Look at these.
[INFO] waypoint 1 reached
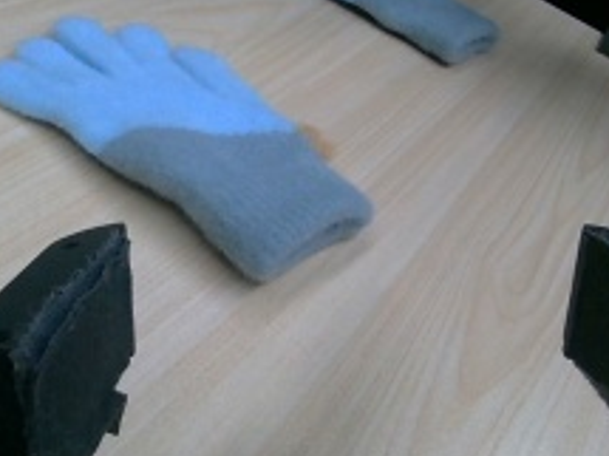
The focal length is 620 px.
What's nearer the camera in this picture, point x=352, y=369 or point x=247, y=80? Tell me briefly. The nearer one is point x=352, y=369.
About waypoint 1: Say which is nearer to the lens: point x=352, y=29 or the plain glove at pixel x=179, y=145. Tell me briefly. The plain glove at pixel x=179, y=145 is closest.
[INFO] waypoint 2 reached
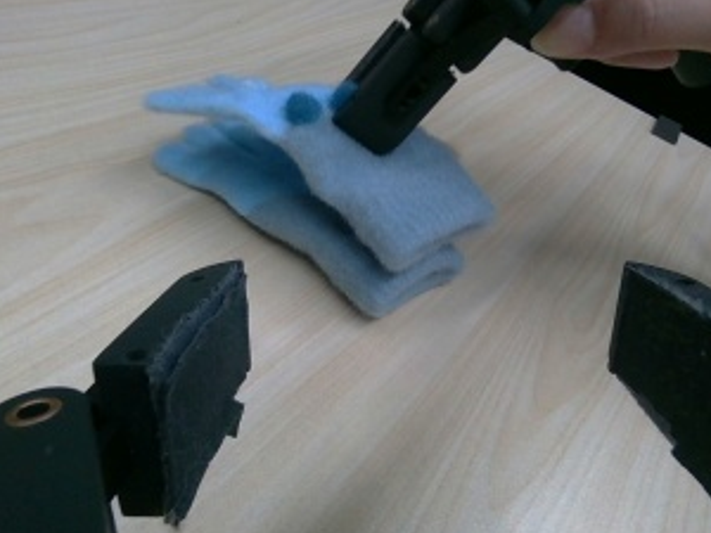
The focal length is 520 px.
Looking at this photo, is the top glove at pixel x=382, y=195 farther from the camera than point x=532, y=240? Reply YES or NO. NO
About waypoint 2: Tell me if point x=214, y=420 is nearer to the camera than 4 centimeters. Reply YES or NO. NO
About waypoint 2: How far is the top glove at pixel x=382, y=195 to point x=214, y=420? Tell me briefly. Approximately 10.8 centimeters.
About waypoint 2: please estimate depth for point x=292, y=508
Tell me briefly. Its depth is about 14.0 centimeters.
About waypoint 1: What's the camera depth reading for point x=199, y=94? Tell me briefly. Roughly 22.0 centimeters from the viewpoint.
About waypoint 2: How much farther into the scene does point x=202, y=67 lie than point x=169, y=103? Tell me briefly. Point x=202, y=67 is 9.1 centimeters farther back.
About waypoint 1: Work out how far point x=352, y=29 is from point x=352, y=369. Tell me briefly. roughly 20.4 centimeters
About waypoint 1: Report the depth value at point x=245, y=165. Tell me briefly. 19.2 centimeters or so.
